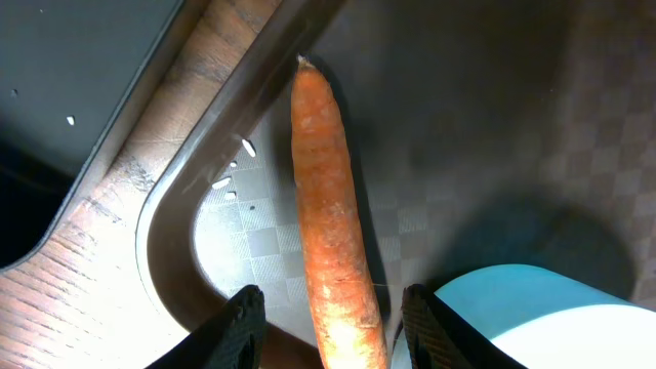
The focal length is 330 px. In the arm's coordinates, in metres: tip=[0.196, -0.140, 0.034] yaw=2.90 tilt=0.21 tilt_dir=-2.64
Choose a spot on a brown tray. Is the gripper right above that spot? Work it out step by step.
Brown tray: at (497, 129)
Spot straight below the gripper: (318, 262)
Error right in the picture ≈ 0.075 m
Error up in the picture ≈ 0.042 m
Picture right, in the arm's axes = (cos(yaw), sin(yaw)) = (cos(2.90), sin(2.90)) = (-0.971, 0.239)
Picture up, in the arm's axes = (-sin(yaw), cos(yaw)) = (-0.239, -0.971)
Move = error right × picture right + error up × picture up = 0.075 × (-0.971, 0.239) + 0.042 × (-0.239, -0.971) = (-0.083, -0.023) m
New position = tip + move = (0.196, -0.140) + (-0.083, -0.023) = (0.113, -0.163) m
Distance to move = √((-0.083)² + (-0.023)²) = 0.086 m
Lined up (within 0.02 m)? 0.086 ≥ 0.02, so no
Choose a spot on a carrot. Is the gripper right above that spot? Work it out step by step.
Carrot: at (346, 321)
Spot straight below the gripper: (318, 262)
Error right in the picture ≈ 0.010 m
Error up in the picture ≈ -0.022 m
Picture right, in the arm's axes = (cos(yaw), sin(yaw)) = (cos(2.90), sin(2.90)) = (-0.971, 0.239)
Picture up, in the arm's axes = (-sin(yaw), cos(yaw)) = (-0.239, -0.971)
Move = error right × picture right + error up × picture up = 0.010 × (-0.971, 0.239) + (-0.022) × (-0.239, -0.971) = (-0.004, 0.024) m
New position = tip + move = (0.196, -0.140) + (-0.004, 0.024) = (0.192, -0.116) m
Distance to move = √((-0.004)² + 0.024²) = 0.024 m
Lined up (within 0.02 m)? 0.024 ≥ 0.02, so no
